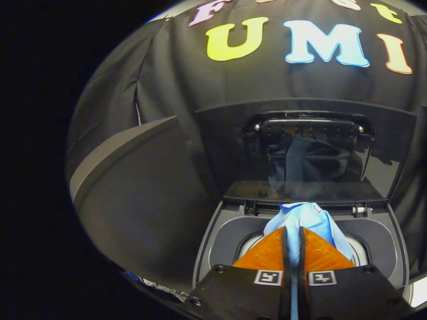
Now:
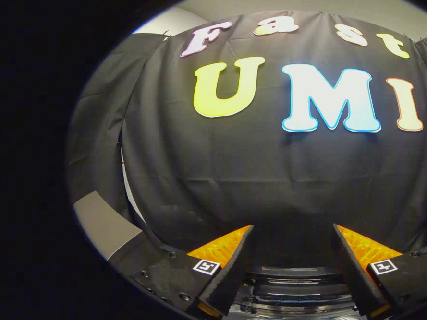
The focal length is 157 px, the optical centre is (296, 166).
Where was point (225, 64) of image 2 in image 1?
[233, 24]
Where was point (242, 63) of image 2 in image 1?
[249, 22]
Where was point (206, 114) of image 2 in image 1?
[219, 59]
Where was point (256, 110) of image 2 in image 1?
[263, 52]
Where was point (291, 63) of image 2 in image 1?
[291, 19]
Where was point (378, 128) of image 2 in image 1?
[367, 64]
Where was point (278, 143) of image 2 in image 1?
[283, 72]
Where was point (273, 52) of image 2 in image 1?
[274, 13]
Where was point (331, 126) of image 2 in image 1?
[326, 60]
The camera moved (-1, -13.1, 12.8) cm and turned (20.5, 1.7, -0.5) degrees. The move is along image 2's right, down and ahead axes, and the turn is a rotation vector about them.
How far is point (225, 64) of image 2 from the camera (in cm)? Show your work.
Same point in image 1: (233, 24)
Lens distortion: too large to triangulate
Estimated depth ≈ 50.4 cm
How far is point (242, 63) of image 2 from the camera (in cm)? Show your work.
Same point in image 1: (249, 22)
Lens distortion: too large to triangulate
Estimated depth ≈ 50.6 cm
